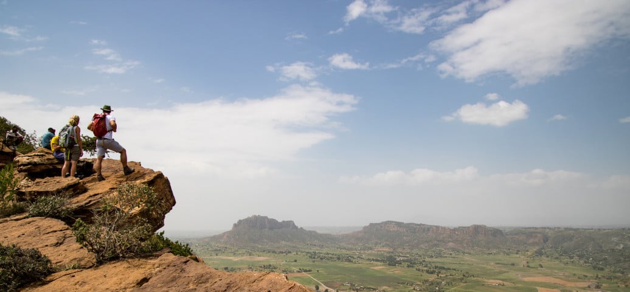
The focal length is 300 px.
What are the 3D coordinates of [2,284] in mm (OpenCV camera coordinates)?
(-6780, 2998, 6605)

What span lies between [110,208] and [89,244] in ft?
3.94

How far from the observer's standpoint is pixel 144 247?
8680 millimetres

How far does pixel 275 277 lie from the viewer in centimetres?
620

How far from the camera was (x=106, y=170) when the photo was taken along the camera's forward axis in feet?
50.4

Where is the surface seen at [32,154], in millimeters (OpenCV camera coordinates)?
(-13509, 422, 14578)

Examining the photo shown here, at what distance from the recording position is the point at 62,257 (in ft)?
27.1

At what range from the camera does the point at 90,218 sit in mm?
11047

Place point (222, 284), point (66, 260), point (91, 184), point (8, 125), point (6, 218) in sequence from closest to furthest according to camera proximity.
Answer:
1. point (222, 284)
2. point (66, 260)
3. point (6, 218)
4. point (91, 184)
5. point (8, 125)

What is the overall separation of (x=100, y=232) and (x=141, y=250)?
1180 mm

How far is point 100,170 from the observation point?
13.0m

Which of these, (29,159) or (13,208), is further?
(29,159)

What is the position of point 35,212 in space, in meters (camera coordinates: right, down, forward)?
(-10.06, 2.37, 10.97)

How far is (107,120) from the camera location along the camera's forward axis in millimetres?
11930

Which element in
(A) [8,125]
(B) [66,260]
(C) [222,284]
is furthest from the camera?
(A) [8,125]

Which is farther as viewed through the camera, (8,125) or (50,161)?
(8,125)

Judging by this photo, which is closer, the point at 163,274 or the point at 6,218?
the point at 163,274

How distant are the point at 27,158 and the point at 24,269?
32.5 ft

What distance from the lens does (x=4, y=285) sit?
261 inches

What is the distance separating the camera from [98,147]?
12352 mm

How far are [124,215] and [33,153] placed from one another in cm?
969

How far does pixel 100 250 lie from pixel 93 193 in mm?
4703

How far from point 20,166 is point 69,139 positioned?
11.1ft
